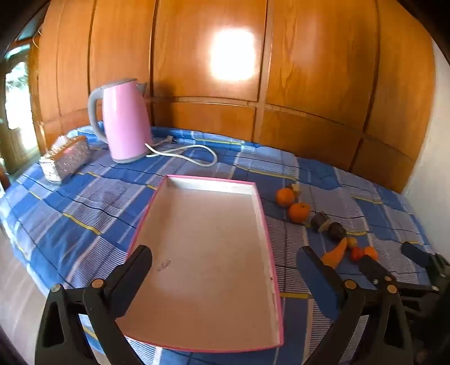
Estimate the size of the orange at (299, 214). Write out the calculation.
Actual size ≈ 3.9 cm
Opposite edges: (299, 202), (299, 223)
Apparent size = 223 − 202 = 21 px
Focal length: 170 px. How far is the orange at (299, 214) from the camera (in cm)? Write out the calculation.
Distance = focal length × actual size / apparent size = 170 × 3.9 / 21 = 31.6 cm
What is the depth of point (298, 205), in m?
0.310
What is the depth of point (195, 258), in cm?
23.3
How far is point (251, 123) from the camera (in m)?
0.522
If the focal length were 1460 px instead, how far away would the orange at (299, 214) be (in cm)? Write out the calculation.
Distance = focal length × actual size / apparent size = 1460 × 3.9 / 21 = 271.1 cm
